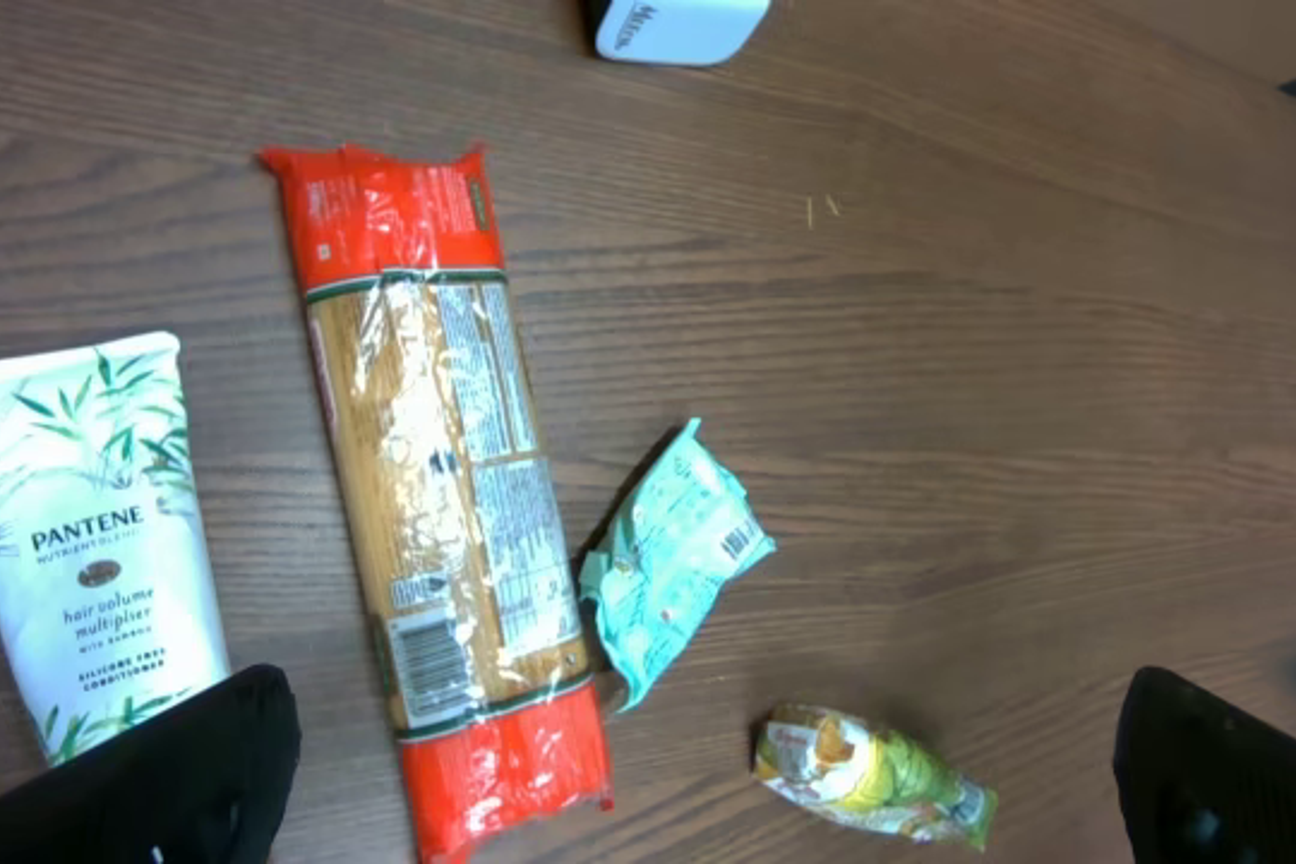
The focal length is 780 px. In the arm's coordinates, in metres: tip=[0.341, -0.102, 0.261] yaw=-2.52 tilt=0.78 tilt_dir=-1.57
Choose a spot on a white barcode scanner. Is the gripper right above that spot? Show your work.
White barcode scanner: at (704, 34)
Where the gripper would land: (375, 597)
Gap right in the image: about 0.141 m
Gap up in the image: about 0.290 m
Image right, in the arm's axes = (cos(yaw), sin(yaw)) = (cos(-2.52), sin(-2.52)) = (-0.813, -0.582)
Image up, in the arm's axes = (-sin(yaw), cos(yaw)) = (0.582, -0.813)
Move = gap right * image right + gap up * image up = 0.141 * (-0.813, -0.582) + 0.290 * (0.582, -0.813) = (0.054, -0.318) m
Target = tip + move = (0.341, -0.102) + (0.054, -0.318) = (0.395, -0.420) m
Length of the move = sqrt(0.054^2 + (-0.318)^2) = 0.323 m
Lined up (within 0.02 m)? 0.323 >= 0.02, so no
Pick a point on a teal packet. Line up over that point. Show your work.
Teal packet: at (682, 543)
Where the gripper would land: (375, 597)
Gap right in the image: about 0.136 m
Gap up in the image: about 0.023 m
Image right, in the arm's axes = (cos(yaw), sin(yaw)) = (cos(-2.52), sin(-2.52)) = (-0.813, -0.582)
Image up, in the arm's axes = (-sin(yaw), cos(yaw)) = (0.582, -0.813)
Move = gap right * image right + gap up * image up = 0.136 * (-0.813, -0.582) + 0.023 * (0.582, -0.813) = (-0.097, -0.098) m
Target = tip + move = (0.341, -0.102) + (-0.097, -0.098) = (0.244, -0.200) m
Length of the move = sqrt((-0.097)^2 + (-0.098)^2) = 0.138 m
Lined up to begin with (within 0.02 m)? 0.138 >= 0.02, so no
